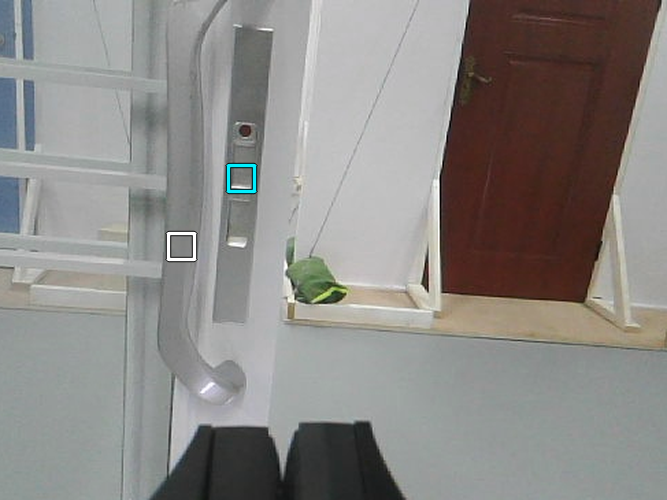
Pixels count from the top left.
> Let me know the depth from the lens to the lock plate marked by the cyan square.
It's about 19.6 inches away.
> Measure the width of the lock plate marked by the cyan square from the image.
1.0 inches
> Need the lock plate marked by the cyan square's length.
close to 8.5 inches
